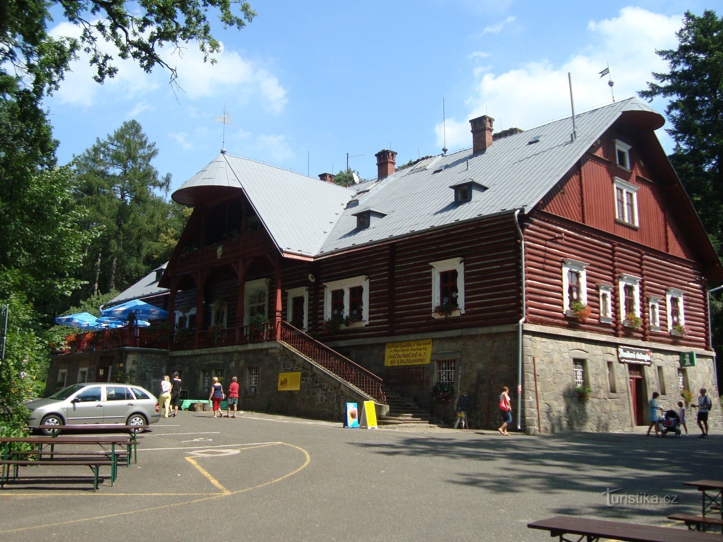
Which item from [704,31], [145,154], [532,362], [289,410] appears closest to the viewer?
[532,362]

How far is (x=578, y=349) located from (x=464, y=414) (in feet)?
15.7

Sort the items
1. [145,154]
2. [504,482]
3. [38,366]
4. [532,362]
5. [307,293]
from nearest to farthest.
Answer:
[504,482], [38,366], [532,362], [307,293], [145,154]

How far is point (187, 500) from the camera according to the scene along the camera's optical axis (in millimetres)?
9604

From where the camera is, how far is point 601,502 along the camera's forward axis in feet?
30.7

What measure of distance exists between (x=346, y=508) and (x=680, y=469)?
7433mm

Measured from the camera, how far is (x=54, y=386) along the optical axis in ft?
134

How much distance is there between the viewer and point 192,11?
51.0 ft

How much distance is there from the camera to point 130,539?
7422mm

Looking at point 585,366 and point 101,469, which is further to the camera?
point 585,366

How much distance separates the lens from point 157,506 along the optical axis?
921 cm

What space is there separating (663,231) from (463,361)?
12726 mm

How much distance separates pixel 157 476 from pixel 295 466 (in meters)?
2.47

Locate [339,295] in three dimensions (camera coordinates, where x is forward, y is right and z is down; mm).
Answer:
(27981, -915, 1047)

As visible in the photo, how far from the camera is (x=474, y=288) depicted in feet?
74.0

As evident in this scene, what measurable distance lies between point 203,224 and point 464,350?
15701mm

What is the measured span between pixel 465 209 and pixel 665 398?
37.3ft

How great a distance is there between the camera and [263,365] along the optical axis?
2705cm

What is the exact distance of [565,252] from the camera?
23302 mm

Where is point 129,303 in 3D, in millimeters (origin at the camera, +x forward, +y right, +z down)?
(34172, -11928, 1697)

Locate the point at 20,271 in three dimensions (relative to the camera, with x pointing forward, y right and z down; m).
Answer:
(16.33, -8.37, 0.02)

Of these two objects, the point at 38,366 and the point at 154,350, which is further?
the point at 154,350
